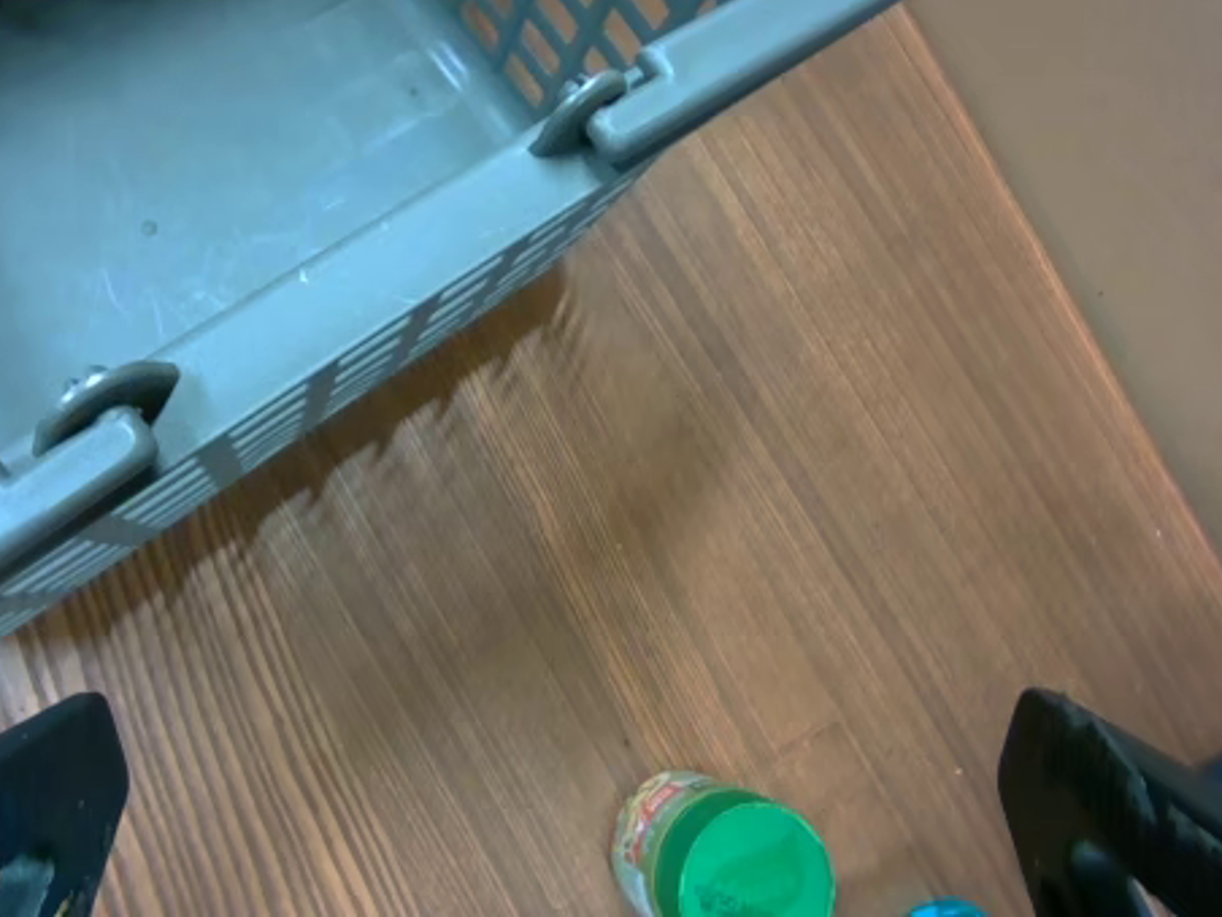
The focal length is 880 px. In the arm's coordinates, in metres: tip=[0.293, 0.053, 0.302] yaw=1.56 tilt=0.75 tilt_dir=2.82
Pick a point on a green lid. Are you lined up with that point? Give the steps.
Green lid: pixel (755, 872)
Spot straight below the gripper: (367, 674)
Error right in the image ~ 0.145 m
Error up in the image ~ -0.071 m
Image right, in the arm's axes = (cos(yaw), sin(yaw)) = (cos(1.56), sin(1.56)) = (0.011, 1.000)
Image up, in the arm's axes = (-sin(yaw), cos(yaw)) = (-1.000, 0.011)
Move = error right * image right + error up * image up = 0.145 * (0.011, 1.000) + (-0.071) * (-1.000, 0.011) = (0.073, 0.144) m
Goal = tip + move = (0.293, 0.053) + (0.073, 0.144) = (0.366, 0.197) m
Distance to move = sqrt(0.073**2 + 0.144**2) = 0.161 m
Lined up (within 0.02 m)? 0.161 >= 0.02, so no
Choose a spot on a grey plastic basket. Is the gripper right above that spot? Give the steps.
Grey plastic basket: pixel (231, 158)
Spot straight below the gripper: (367, 674)
Error right in the image ~ -0.076 m
Error up in the image ~ 0.226 m
Image right, in the arm's axes = (cos(yaw), sin(yaw)) = (cos(1.56), sin(1.56)) = (0.011, 1.000)
Image up, in the arm's axes = (-sin(yaw), cos(yaw)) = (-1.000, 0.011)
Move = error right * image right + error up * image up = -0.076 * (0.011, 1.000) + 0.226 * (-1.000, 0.011) = (-0.227, -0.074) m
Goal = tip + move = (0.293, 0.053) + (-0.227, -0.074) = (0.066, -0.021) m
Distance to move = sqrt((-0.227)**2 + (-0.074)**2) = 0.239 m
Lined up (within 0.02 m)? 0.239 >= 0.02, so no
